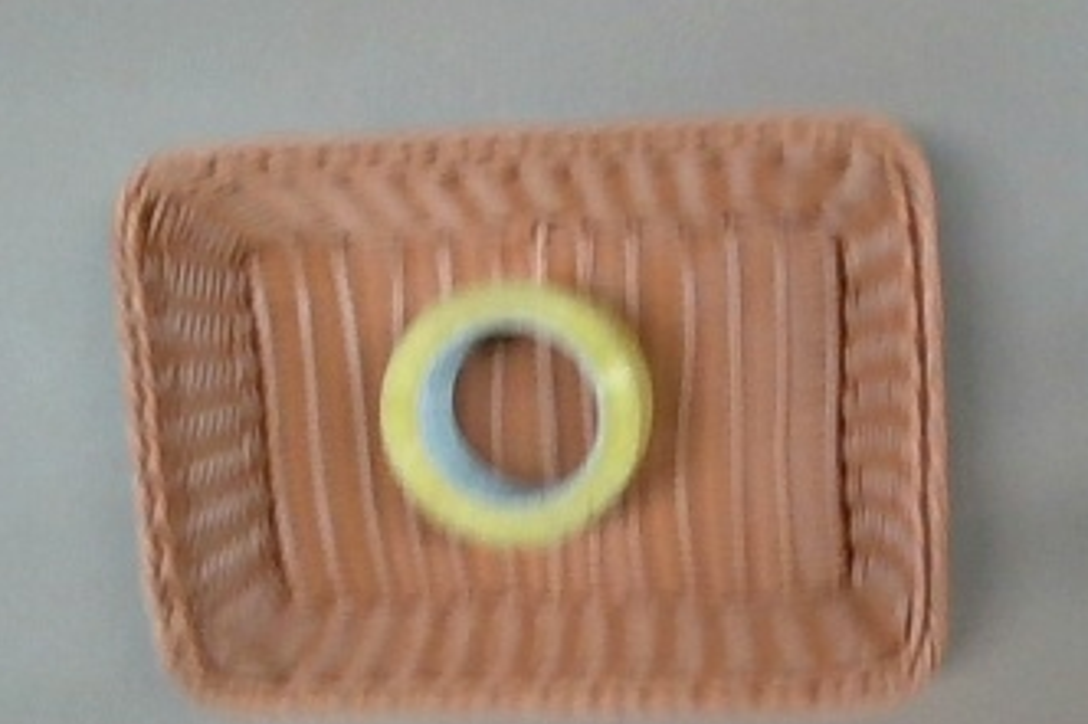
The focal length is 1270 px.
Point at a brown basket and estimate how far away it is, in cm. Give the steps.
Pixel: (768, 561)
Edge pixels: (136, 443), (941, 406)
Apparent size = √((941 - 136)² + (443 - 406)²) = 806 px
Actual size ≈ 34.4 cm
Distance from the camera = focal length × actual size / apparent size = 1270 × 34.4 / 806 = 54.2 cm
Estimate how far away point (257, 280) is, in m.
0.591
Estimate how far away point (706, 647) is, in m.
0.572
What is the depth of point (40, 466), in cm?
61.4
